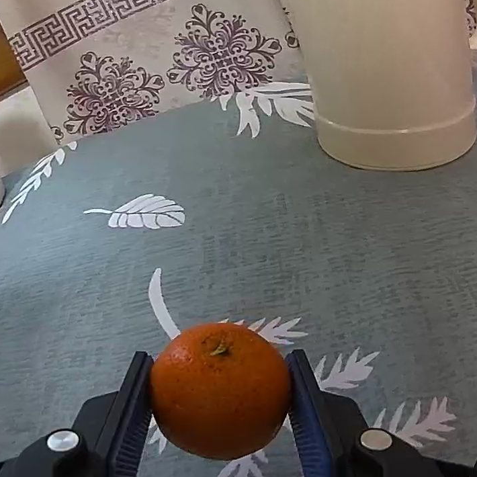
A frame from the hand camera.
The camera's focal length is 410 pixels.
Prompt: I'd like to know the width of the small orange located at (x=221, y=384). A rough figure will do. Spell it out.
Response: Four centimetres.

